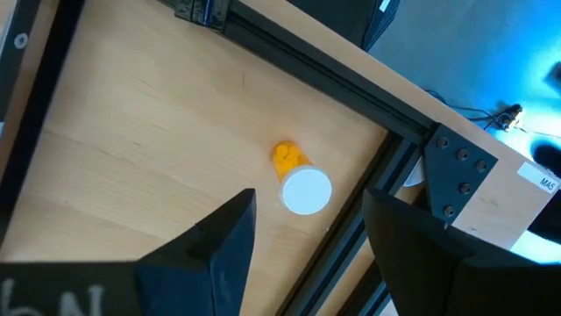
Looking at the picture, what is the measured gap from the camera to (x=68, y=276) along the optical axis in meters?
0.03

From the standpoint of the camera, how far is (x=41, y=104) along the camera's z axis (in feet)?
0.54

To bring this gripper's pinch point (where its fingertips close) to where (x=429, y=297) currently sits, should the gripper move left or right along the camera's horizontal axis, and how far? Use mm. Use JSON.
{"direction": "right", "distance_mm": 25}

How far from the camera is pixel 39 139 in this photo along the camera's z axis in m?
0.17

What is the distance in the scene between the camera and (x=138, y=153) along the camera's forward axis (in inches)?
7.31

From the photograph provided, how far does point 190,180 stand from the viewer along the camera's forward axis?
19.8 centimetres

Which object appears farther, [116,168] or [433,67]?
[433,67]

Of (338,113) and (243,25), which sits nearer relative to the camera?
(243,25)

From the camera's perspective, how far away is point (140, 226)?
0.20 m

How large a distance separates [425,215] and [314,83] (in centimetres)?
11.3

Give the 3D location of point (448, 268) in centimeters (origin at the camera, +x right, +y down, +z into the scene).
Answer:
(3.6, 2.4, 6.0)

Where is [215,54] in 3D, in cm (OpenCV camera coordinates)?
(-4.0, -6.3, 17.6)

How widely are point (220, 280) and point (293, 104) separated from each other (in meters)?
0.14

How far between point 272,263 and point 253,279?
0.02m

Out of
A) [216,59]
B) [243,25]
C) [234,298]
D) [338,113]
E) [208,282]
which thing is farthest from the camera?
[338,113]

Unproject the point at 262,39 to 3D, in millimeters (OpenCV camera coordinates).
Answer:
(-10, -67, 161)

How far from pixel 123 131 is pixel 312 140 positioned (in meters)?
0.13

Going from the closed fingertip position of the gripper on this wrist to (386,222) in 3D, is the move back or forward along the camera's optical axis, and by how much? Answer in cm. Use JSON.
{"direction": "back", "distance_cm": 2.3}

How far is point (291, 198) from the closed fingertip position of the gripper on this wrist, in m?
0.04

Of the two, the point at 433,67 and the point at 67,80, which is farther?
the point at 433,67

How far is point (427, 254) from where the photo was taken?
0.07 m

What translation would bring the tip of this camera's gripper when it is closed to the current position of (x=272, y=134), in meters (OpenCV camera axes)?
(-0.016, -0.034, 0.089)

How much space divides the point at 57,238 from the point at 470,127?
316 mm

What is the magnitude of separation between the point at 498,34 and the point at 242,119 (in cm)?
158.5

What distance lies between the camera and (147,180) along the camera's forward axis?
19.2 centimetres

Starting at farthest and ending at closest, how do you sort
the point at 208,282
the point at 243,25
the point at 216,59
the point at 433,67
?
1. the point at 433,67
2. the point at 216,59
3. the point at 243,25
4. the point at 208,282

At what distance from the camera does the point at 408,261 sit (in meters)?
0.07
